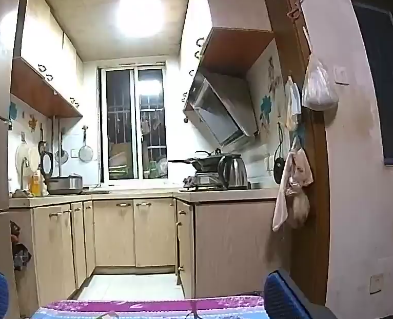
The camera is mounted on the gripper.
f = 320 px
* **nearest pick (the point at (218, 69), the point at (221, 284)):** the point at (221, 284)
* **the point at (210, 242) depth:** 1.50 metres
* **the point at (214, 178) depth value:** 2.03 metres
* **the point at (285, 232) z-depth:** 1.55 metres
